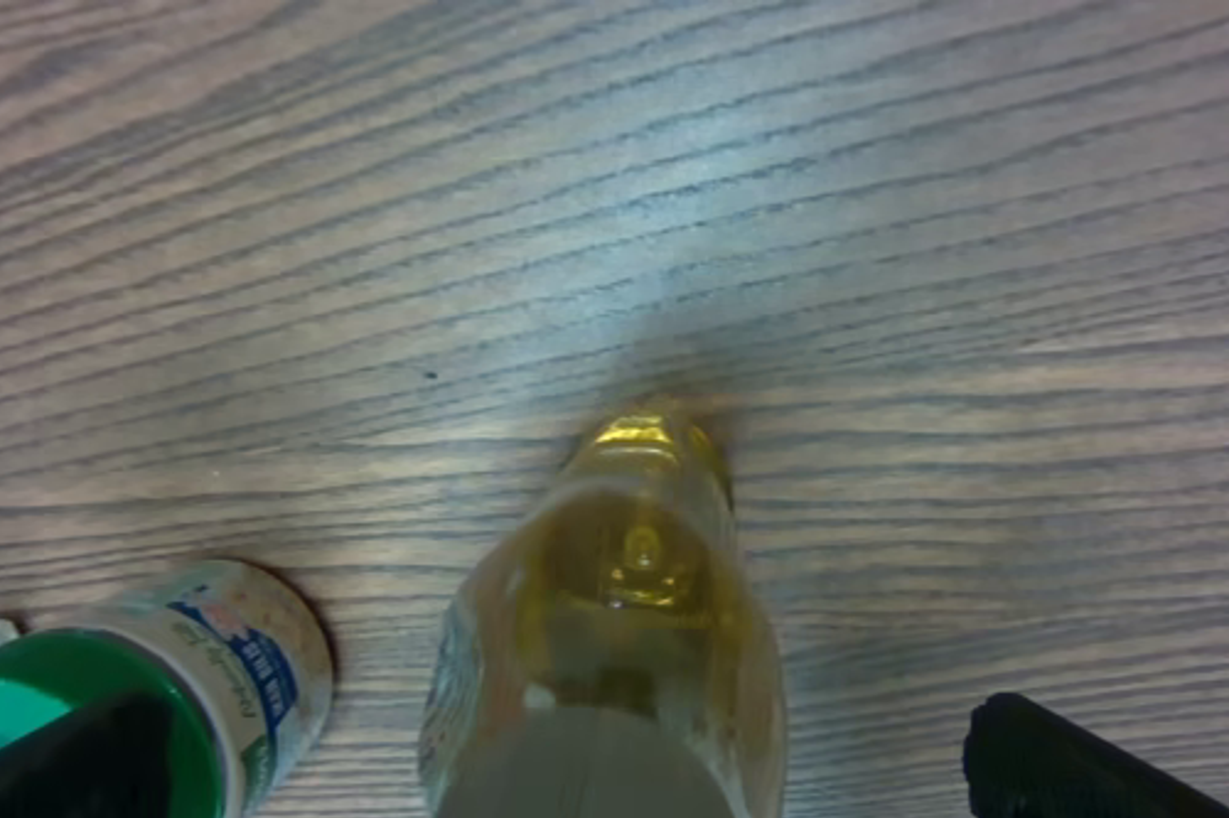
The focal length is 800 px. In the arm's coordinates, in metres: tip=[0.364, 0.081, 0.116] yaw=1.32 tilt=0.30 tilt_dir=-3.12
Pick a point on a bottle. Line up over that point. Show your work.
Bottle: pixel (210, 639)
Going straight down, the gripper lands at: (628, 504)
Error right in the picture ≈ -0.096 m
Error up in the picture ≈ -0.026 m
Picture right, in the arm's axes = (cos(yaw), sin(yaw)) = (cos(1.32), sin(1.32)) = (0.248, 0.969)
Picture up, in the arm's axes = (-sin(yaw), cos(yaw)) = (-0.969, 0.248)
Move = error right * picture right + error up * picture up = -0.096 * (0.248, 0.969) + (-0.026) * (-0.969, 0.248) = (0.001, -0.099) m
Goal = tip + move = (0.364, 0.081) + (0.001, -0.099) = (0.365, -0.018) m
Distance to move = sqrt(0.001^2 + (-0.099)^2) = 0.099 m
Lined up before the move (within 0.02 m)? 0.099 >= 0.02, so no
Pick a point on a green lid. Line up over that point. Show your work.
Green lid: pixel (62, 666)
Going straight down, the gripper lands at: (628, 504)
Error right in the picture ≈ -0.110 m
Error up in the picture ≈ -0.020 m
Picture right, in the arm's axes = (cos(yaw), sin(yaw)) = (cos(1.32), sin(1.32)) = (0.248, 0.969)
Picture up, in the arm's axes = (-sin(yaw), cos(yaw)) = (-0.969, 0.248)
Move = error right * picture right + error up * picture up = -0.110 * (0.248, 0.969) + (-0.020) * (-0.969, 0.248) = (-0.008, -0.112) m
Goal = tip + move = (0.364, 0.081) + (-0.008, -0.112) = (0.356, -0.031) m
Distance to move = sqrt((-0.008)^2 + (-0.112)^2) = 0.112 m
Lined up before the move (within 0.02 m)? 0.112 >= 0.02, so no
